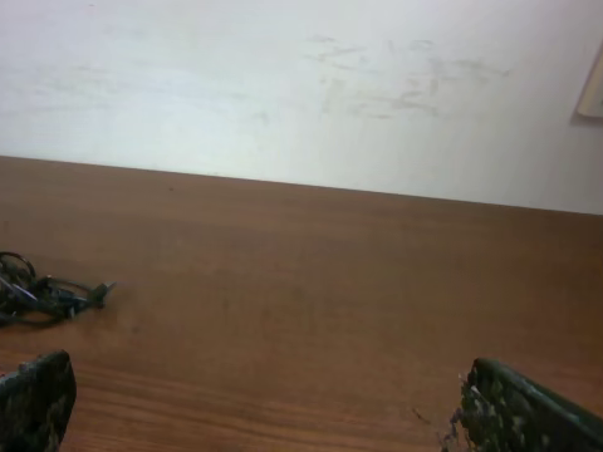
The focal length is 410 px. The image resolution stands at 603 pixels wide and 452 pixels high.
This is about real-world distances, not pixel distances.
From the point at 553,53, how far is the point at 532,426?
591 millimetres

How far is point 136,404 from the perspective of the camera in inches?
10.72

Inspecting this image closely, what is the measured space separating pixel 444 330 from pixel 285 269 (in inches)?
6.35

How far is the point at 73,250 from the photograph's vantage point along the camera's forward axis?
1.382 ft

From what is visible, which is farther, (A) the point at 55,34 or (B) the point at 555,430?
(A) the point at 55,34

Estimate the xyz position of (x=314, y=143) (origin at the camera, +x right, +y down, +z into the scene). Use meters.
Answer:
(0.018, -0.121, 0.603)

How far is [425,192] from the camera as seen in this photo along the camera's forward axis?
2.070ft

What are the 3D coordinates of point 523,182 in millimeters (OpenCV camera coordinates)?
(323, -63, 616)

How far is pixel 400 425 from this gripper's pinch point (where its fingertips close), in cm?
22.5

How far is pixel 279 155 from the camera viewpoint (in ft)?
2.012

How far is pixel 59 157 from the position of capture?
0.632 m

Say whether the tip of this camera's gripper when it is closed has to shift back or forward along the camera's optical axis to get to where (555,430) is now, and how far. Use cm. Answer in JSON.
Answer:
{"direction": "back", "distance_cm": 2.6}

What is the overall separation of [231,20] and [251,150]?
0.177 metres

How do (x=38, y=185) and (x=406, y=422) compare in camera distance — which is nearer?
(x=406, y=422)

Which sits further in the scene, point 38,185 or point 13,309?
point 38,185

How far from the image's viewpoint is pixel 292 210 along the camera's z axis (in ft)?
1.809

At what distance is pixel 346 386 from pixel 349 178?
0.376 meters

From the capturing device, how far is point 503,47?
0.531 metres

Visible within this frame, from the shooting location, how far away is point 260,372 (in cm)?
30.9

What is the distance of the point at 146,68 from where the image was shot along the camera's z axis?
0.562m

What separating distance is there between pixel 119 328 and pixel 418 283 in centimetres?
29.1

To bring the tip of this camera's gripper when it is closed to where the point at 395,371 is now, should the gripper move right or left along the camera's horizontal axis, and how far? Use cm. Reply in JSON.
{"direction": "right", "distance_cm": 7.9}

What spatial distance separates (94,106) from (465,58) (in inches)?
20.67

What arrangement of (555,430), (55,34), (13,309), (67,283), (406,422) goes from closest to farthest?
(555,430) < (406,422) < (13,309) < (67,283) < (55,34)

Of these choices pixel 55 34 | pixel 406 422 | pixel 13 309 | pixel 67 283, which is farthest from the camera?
pixel 55 34

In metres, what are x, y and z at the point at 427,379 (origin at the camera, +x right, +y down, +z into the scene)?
(0.096, 0.118, 0.319)

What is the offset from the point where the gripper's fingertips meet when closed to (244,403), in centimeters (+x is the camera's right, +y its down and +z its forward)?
(-3.4, 9.0, 18.8)
